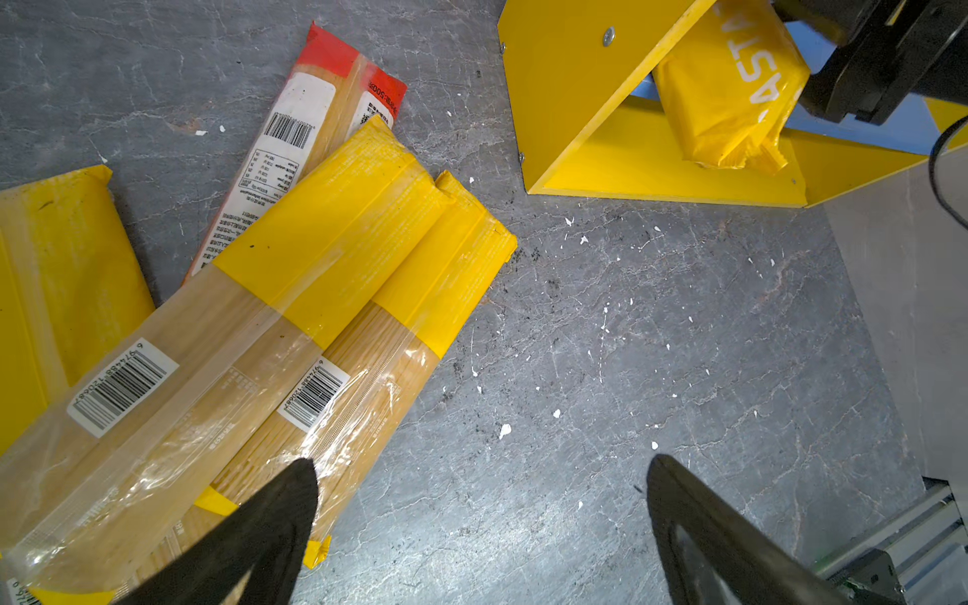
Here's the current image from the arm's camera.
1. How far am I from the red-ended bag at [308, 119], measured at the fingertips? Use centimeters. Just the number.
26.8
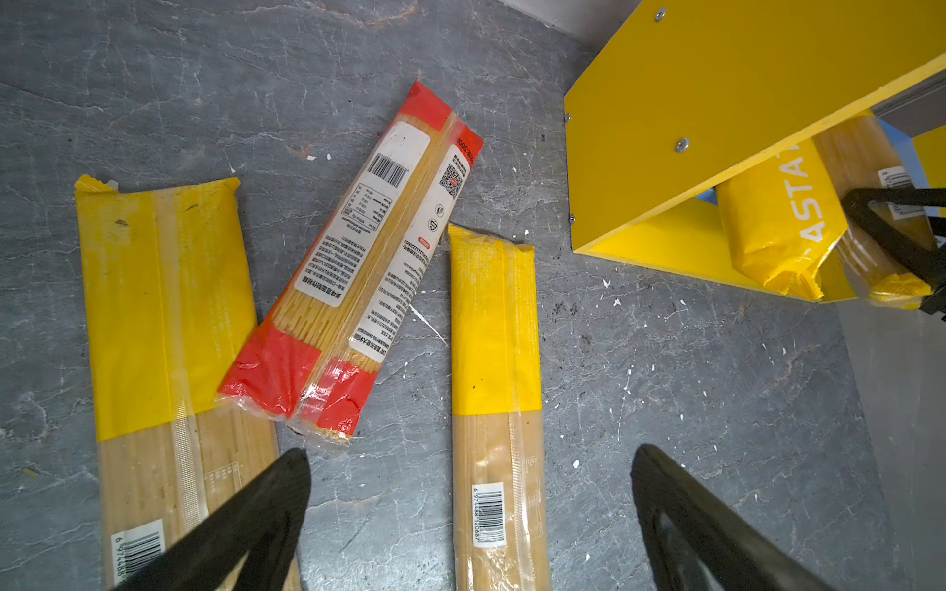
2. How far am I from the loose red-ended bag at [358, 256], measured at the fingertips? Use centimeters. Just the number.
19.4
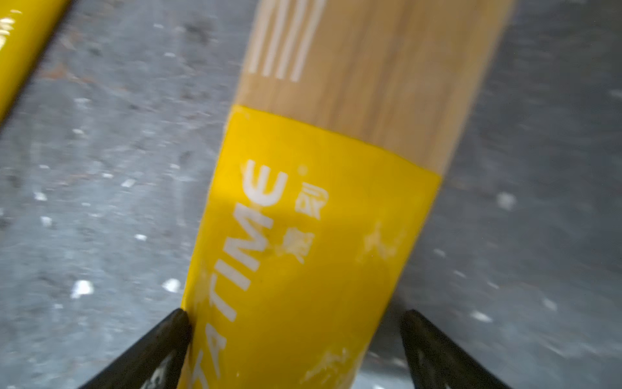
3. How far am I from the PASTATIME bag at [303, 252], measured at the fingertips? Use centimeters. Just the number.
4.2
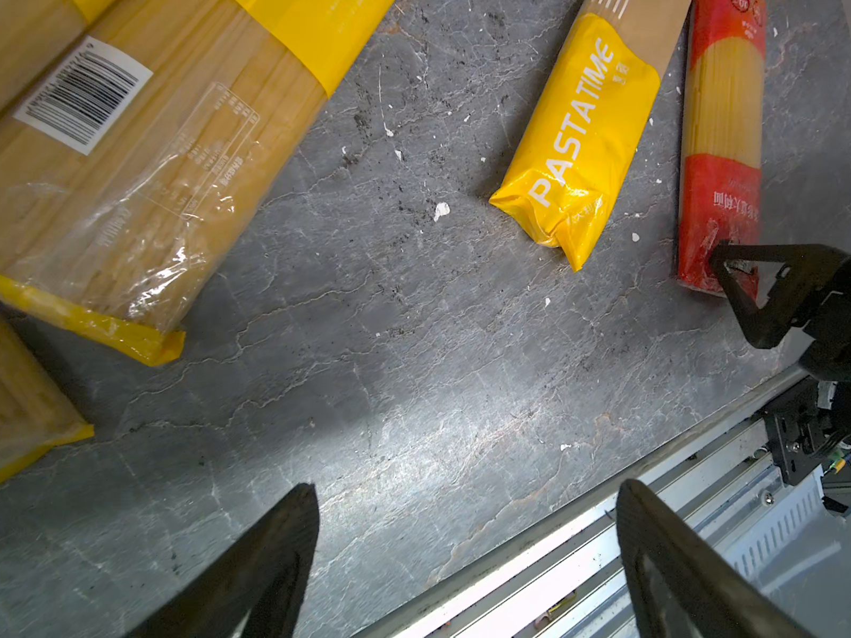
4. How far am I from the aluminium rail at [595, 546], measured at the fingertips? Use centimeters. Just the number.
19.9
